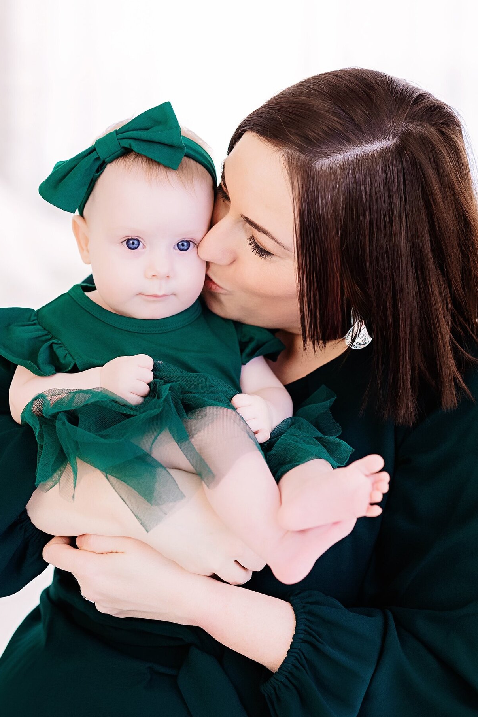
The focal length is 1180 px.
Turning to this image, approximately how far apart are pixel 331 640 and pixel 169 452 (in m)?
0.23

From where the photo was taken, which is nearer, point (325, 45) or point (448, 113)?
point (448, 113)

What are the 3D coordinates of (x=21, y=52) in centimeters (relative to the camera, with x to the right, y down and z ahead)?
(-95, -135, 510)

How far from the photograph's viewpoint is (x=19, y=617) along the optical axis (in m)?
3.01

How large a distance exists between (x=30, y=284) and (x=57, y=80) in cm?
148

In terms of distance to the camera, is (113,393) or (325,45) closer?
(113,393)

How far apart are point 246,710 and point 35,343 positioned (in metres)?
0.43

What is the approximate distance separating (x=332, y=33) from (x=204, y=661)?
3796 millimetres

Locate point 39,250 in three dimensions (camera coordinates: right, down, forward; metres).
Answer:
(-0.74, -0.40, 4.34)

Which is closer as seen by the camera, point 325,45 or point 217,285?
point 217,285

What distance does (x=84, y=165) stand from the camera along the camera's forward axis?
1.23 m

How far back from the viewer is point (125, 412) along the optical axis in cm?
112

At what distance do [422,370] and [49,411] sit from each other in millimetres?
376

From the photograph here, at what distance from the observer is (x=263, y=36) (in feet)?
15.5

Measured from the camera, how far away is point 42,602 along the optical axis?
135 cm

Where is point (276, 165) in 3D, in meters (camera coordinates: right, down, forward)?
(0.04, -0.19, 1.19)

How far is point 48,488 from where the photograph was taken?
1187 mm

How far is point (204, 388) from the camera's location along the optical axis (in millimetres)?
1163

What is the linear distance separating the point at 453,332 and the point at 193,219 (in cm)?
29

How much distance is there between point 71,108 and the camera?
5.21m

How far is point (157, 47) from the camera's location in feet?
16.3
